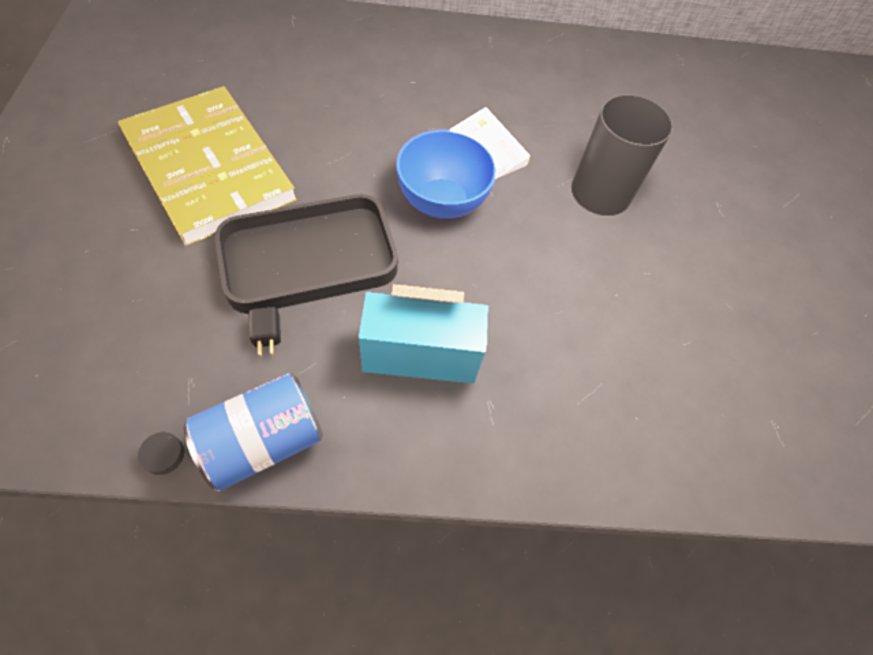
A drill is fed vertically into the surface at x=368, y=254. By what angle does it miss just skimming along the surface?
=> 90°
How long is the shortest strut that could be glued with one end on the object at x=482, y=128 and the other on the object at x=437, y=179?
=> 39 mm
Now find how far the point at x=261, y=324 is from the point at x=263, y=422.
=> 138 mm
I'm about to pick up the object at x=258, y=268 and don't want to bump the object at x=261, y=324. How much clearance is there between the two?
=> 8 mm
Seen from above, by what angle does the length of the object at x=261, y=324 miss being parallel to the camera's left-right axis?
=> 80°
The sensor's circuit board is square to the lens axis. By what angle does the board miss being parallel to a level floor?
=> 29°
